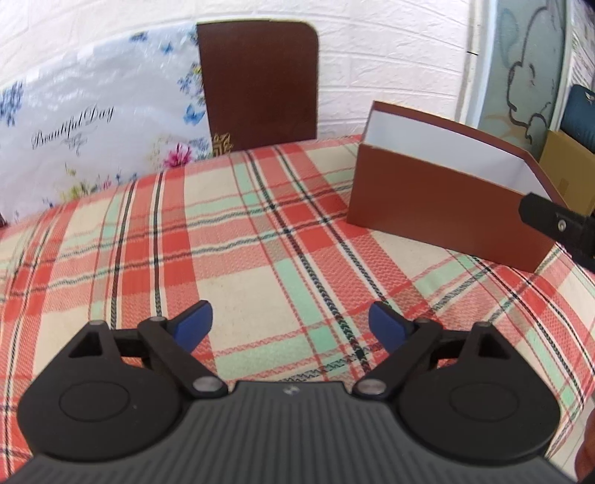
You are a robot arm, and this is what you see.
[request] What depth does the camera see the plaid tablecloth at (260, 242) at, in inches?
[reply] 11.8 inches
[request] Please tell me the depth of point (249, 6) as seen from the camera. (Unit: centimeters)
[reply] 33.1 centimeters
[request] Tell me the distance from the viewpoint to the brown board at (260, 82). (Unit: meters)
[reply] 0.410 meters
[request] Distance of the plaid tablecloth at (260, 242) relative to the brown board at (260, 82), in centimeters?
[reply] 28.8 centimeters
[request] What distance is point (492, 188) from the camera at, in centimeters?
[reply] 21.9 centimeters
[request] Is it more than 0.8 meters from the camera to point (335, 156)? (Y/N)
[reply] N
